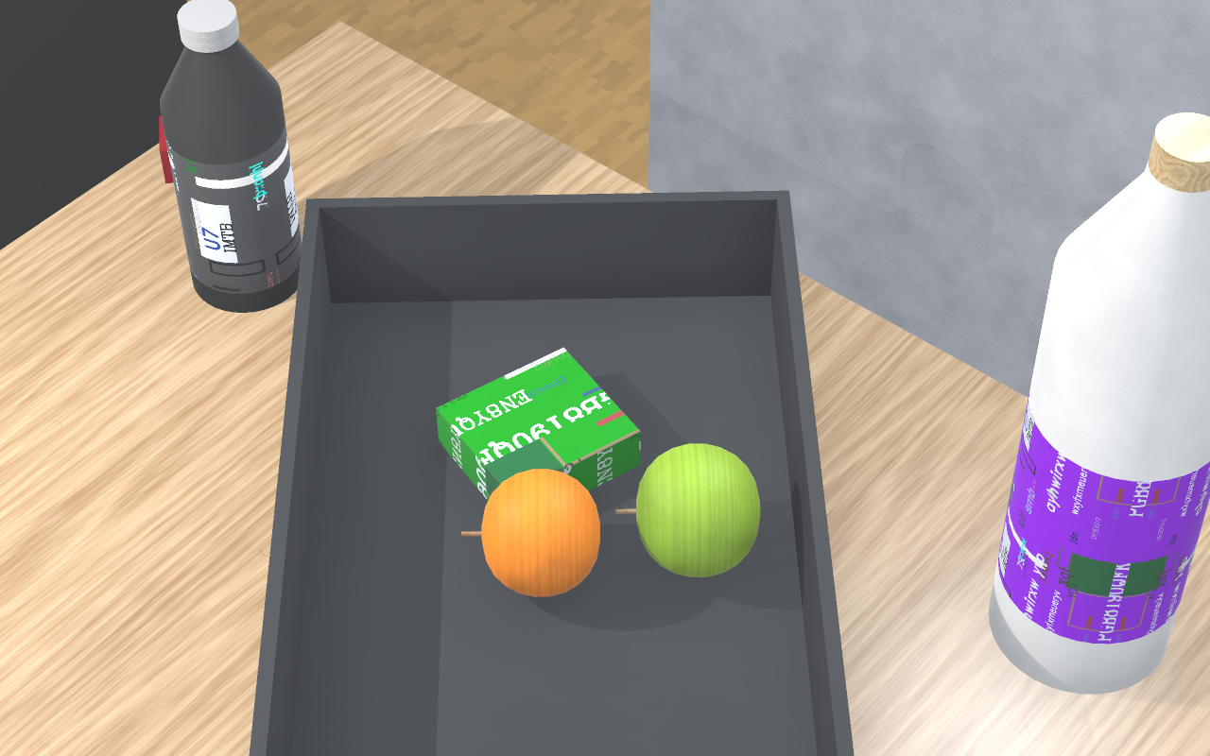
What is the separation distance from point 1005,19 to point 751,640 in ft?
1.96

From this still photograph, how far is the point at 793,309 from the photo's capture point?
1.17 m

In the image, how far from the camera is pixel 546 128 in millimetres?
2398

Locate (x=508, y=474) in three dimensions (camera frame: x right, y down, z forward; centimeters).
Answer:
(-4.9, 4.9, 115.2)

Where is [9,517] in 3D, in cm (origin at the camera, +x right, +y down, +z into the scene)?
(-30.6, 7.2, 117.4)

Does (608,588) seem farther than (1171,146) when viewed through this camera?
Yes

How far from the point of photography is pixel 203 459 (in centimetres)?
120.0

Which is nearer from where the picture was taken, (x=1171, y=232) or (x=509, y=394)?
(x=1171, y=232)

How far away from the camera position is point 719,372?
123.8 cm

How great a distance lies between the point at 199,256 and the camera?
1.25m

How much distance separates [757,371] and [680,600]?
16.3 cm

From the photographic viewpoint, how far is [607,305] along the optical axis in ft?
4.18

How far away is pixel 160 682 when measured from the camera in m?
1.10

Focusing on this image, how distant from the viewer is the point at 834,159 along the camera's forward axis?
1.74 meters

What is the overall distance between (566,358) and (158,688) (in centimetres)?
27.4

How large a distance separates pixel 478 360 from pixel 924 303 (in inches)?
23.96

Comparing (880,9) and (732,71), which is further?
(732,71)
